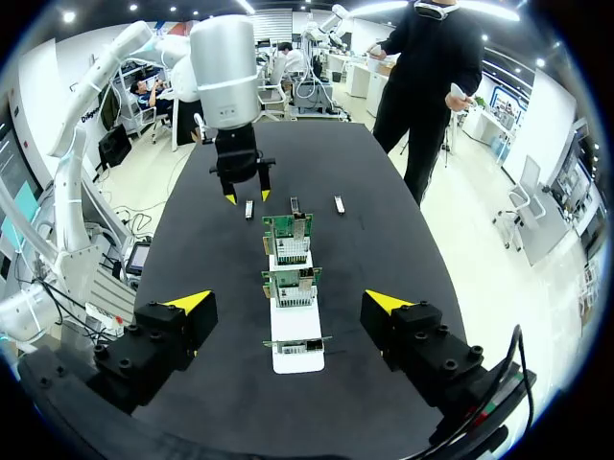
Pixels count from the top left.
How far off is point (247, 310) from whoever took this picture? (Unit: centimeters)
~32.1 centimeters.
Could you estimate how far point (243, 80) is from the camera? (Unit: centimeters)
~23.0 centimeters.
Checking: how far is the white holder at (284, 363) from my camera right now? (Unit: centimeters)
~26.2 centimeters.
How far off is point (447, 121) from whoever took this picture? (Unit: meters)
~0.727 meters.
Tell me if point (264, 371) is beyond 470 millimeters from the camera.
No.
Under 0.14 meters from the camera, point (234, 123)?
No.
